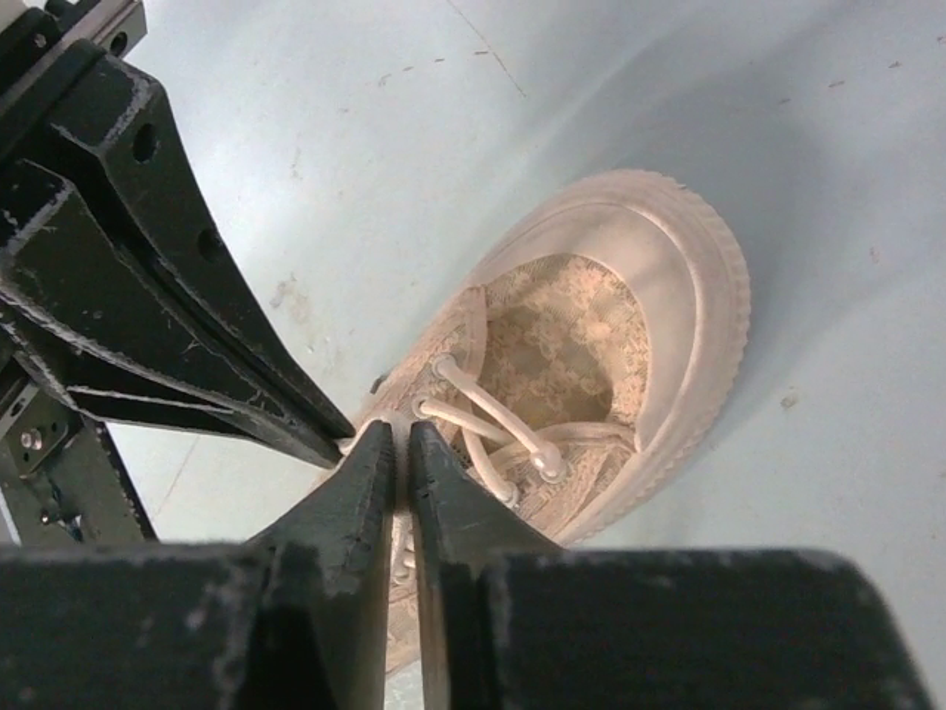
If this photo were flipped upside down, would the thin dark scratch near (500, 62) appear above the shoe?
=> no
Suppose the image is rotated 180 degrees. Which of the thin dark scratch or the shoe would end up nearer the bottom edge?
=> the thin dark scratch
